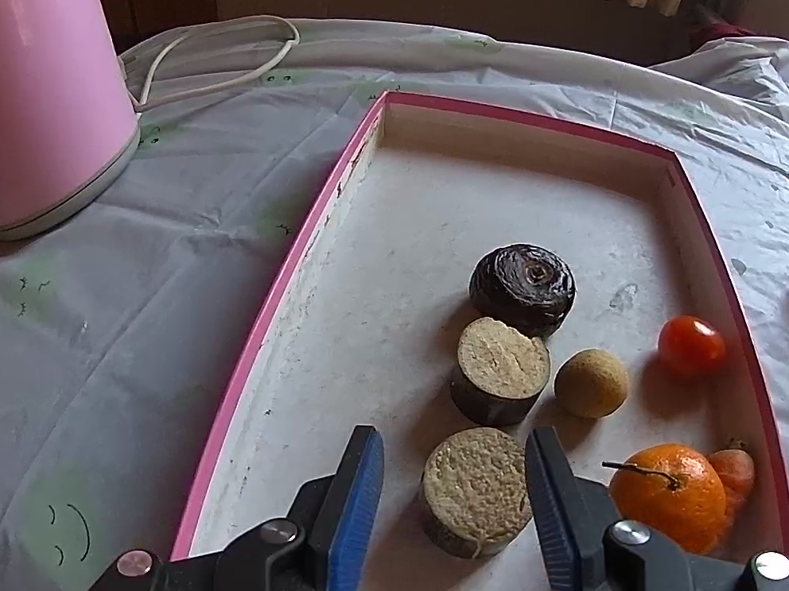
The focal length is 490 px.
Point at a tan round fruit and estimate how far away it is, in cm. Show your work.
Pixel: (589, 384)
Edges: (567, 410), (618, 359)
Apparent size = sqrt((618 - 567)^2 + (410 - 359)^2) = 72 px
True size ≈ 2.6 cm
Distance from the camera = focal length * true size / apparent size = 490 * 2.6 / 72 = 17.7 cm
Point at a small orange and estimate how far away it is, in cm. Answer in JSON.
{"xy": [669, 488], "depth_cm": 12.6}
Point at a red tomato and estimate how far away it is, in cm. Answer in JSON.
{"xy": [691, 348], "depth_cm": 17.8}
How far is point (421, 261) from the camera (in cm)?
21.9
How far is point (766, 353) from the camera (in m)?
0.214
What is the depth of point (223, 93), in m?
0.325
